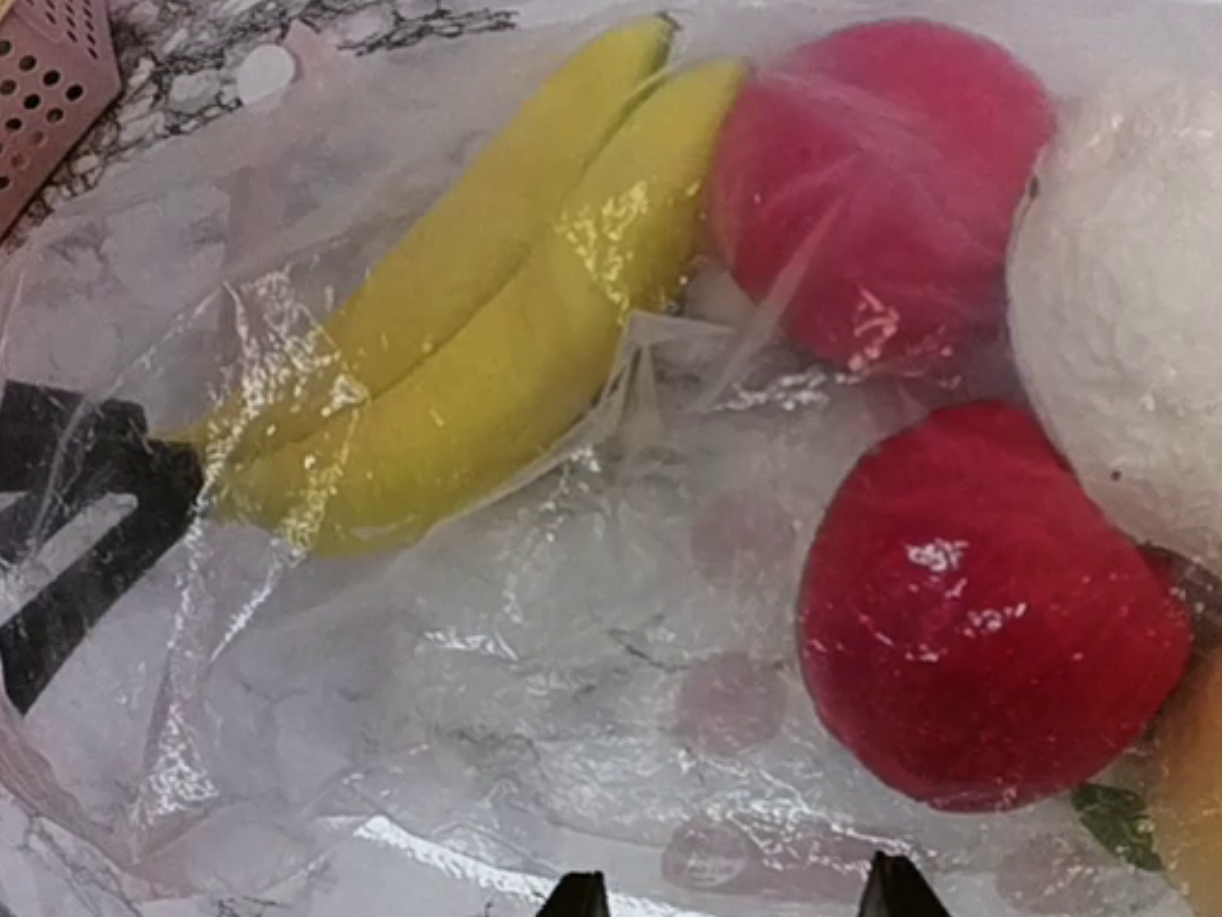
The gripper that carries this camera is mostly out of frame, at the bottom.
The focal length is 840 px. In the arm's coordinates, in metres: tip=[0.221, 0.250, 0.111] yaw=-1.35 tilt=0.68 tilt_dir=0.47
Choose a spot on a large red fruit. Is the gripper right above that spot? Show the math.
Large red fruit: at (990, 639)
Spot straight below the gripper: (811, 773)
Gap right in the picture ≈ 0.036 m
Gap up in the picture ≈ 0.032 m
Picture right, in the arm's axes = (cos(yaw), sin(yaw)) = (cos(-1.35), sin(-1.35)) = (0.219, -0.976)
Picture up, in the arm's axes = (-sin(yaw), cos(yaw)) = (0.976, 0.219)
Move = gap right * picture right + gap up * picture up = 0.036 * (0.219, -0.976) + 0.032 * (0.976, 0.219) = (0.039, -0.028) m
New position = tip + move = (0.221, 0.250) + (0.039, -0.028) = (0.260, 0.222) m
Distance to move = sqrt(0.039^2 + (-0.028)^2) = 0.048 m
Lined up (within 0.02 m)? 0.048 >= 0.02, so no
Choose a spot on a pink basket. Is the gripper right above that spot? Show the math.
Pink basket: at (42, 76)
Spot straight below the gripper: (811, 773)
Gap right in the picture ≈ -0.318 m
Gap up in the picture ≈ 0.261 m
Picture right, in the arm's axes = (cos(yaw), sin(yaw)) = (cos(-1.35), sin(-1.35)) = (0.219, -0.976)
Picture up, in the arm's axes = (-sin(yaw), cos(yaw)) = (0.976, 0.219)
Move = gap right * picture right + gap up * picture up = -0.318 * (0.219, -0.976) + 0.261 * (0.976, 0.219) = (0.185, 0.368) m
New position = tip + move = (0.221, 0.250) + (0.185, 0.368) = (0.406, 0.618) m
Distance to move = sqrt(0.185^2 + 0.368^2) = 0.412 m
Lined up (within 0.02 m)? 0.412 >= 0.02, so no
